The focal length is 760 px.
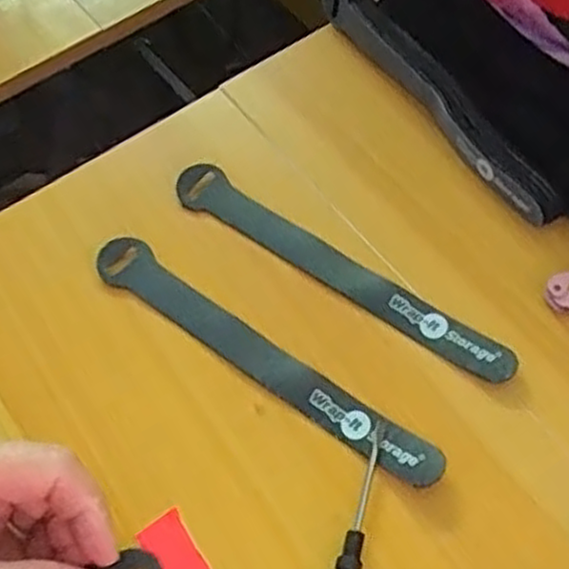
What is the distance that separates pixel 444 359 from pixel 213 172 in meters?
0.164

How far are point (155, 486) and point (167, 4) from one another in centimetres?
38.9

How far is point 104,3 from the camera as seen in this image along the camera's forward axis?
677mm

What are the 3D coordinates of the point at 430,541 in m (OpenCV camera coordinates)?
(0.059, 0.104, 0.307)

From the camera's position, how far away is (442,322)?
0.355 meters

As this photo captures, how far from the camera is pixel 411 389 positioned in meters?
0.343

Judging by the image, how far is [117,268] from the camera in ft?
1.295

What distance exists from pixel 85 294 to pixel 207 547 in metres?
0.143

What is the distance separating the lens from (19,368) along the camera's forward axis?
0.382 m

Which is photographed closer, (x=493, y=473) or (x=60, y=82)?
(x=493, y=473)

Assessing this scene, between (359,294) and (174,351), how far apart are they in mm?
93

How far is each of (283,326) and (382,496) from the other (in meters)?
0.093

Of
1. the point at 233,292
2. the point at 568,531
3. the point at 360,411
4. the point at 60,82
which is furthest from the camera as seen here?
the point at 60,82

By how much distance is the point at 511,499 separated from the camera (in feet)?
1.021

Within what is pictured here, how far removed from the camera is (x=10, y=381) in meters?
0.381

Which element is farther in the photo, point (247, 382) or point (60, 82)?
point (60, 82)

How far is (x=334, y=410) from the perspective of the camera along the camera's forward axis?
13.46 inches

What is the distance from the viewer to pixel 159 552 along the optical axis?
32.1 centimetres

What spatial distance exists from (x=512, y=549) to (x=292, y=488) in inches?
3.63

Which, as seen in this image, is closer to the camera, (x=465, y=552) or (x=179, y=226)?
(x=465, y=552)

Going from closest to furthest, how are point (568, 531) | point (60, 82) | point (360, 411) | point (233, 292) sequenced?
point (568, 531) < point (360, 411) < point (233, 292) < point (60, 82)

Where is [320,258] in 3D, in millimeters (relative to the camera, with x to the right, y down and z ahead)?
(19, -13, 389)

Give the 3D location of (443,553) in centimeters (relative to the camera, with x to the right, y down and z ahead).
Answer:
(6.4, 10.7, 30.4)
